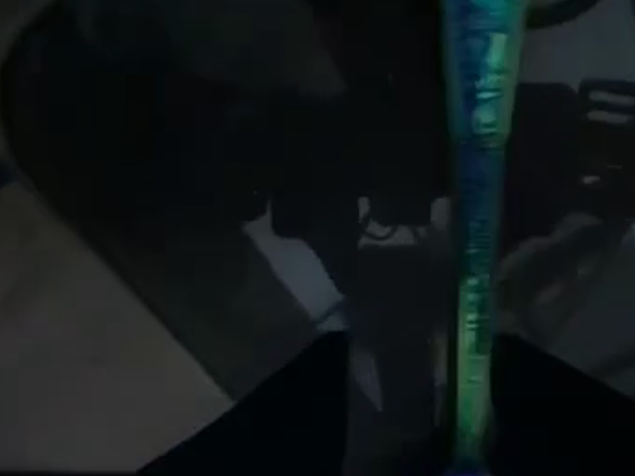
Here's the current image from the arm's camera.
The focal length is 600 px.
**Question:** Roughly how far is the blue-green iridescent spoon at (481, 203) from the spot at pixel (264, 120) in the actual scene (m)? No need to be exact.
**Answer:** approx. 0.04 m

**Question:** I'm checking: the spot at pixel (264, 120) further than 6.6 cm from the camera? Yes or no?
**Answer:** yes

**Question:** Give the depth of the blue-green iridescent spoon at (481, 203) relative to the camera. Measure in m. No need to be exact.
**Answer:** approx. 0.11 m

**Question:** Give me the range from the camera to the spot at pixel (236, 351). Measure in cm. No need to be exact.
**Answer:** approx. 13 cm

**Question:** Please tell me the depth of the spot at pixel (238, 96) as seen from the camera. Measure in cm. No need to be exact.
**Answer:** approx. 11 cm

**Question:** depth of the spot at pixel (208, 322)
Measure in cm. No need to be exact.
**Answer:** approx. 13 cm

